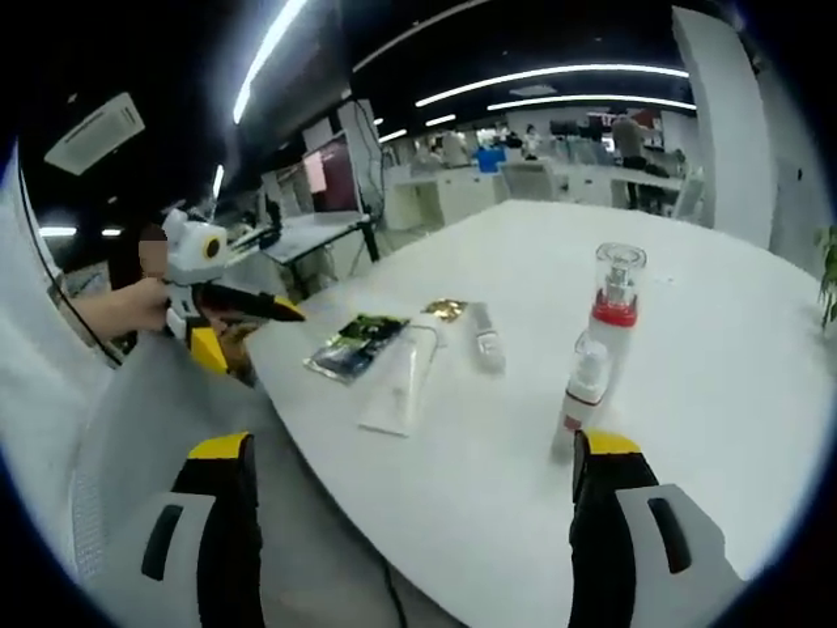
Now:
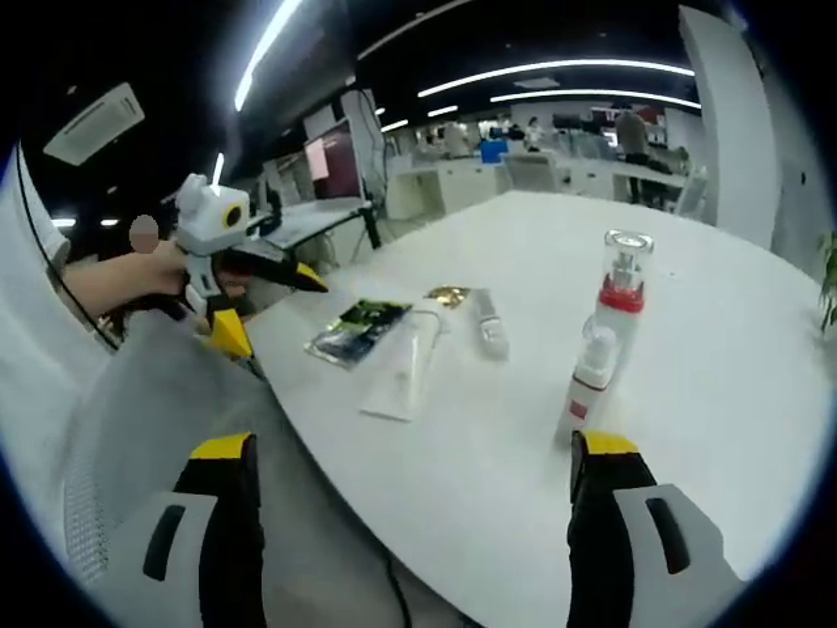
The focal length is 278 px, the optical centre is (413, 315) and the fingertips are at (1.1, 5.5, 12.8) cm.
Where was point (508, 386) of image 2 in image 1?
[504, 400]
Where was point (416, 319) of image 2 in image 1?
[414, 334]
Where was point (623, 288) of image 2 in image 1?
[616, 303]
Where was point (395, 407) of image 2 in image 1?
[393, 422]
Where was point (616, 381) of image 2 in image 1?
[610, 394]
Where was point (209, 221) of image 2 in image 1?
[191, 252]
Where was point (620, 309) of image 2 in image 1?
[613, 324]
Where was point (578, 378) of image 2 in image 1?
[572, 394]
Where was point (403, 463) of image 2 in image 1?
[401, 477]
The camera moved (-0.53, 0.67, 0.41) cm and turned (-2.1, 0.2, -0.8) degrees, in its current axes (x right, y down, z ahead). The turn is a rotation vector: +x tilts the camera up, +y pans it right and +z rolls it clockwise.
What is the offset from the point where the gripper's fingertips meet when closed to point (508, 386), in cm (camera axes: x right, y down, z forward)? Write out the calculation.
Match in image 1: (504, 400)
Lens distortion: small
With the camera's turn undone = (504, 400) rotated by (2.1, -0.2, 0.8) degrees = (501, 390)
Disparity in x = 501 - 508 = -7 px, too small to triangulate
Estimated depth ≈ 28.1 cm
Right of the camera ≈ 10.2 cm
Down from the camera ≈ 7.7 cm
From the fingertips = (right, down, depth) - fingertips = (10.2, 7.7, 28.1) - (1.1, 5.5, 12.8) = (9.1, 2.2, 15.3) cm
Between the fingers? no
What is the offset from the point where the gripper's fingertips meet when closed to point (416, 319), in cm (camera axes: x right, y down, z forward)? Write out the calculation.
Match in image 1: (414, 334)
Lens distortion: small
With the camera's turn undone = (414, 334) rotated by (2.1, -0.2, 0.8) degrees = (413, 324)
Disparity in y = 324 - 319 = 5 px, too small to triangulate
Estimated depth ≈ 37.8 cm
Right of the camera = (x - centre x) * depth / focal length = (416 - 413) * 37.8 / 278 = 0.4 cm
Down from the camera = (y - centre y) * depth / focal length = (319 - 315) * 37.8 / 278 = 0.5 cm
From the fingertips = (right, down, depth) - fingertips = (0.4, 0.5, 37.8) - (1.1, 5.5, 12.8) = (-0.7, -5.0, 25.0) cm
Between the fingers? no
